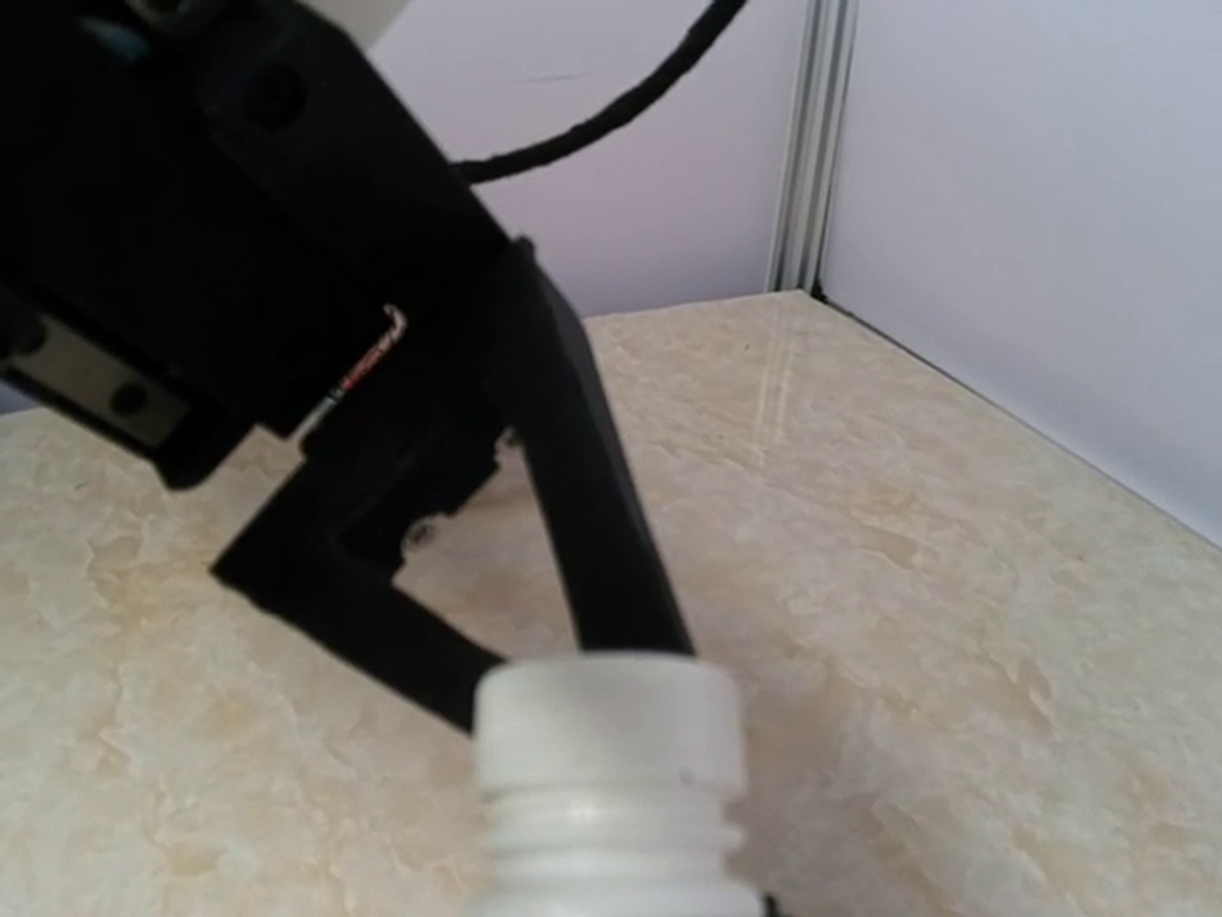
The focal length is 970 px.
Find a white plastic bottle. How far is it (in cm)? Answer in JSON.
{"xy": [608, 753], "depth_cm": 7.9}
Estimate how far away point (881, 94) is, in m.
0.762
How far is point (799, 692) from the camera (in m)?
0.411
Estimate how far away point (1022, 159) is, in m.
0.648
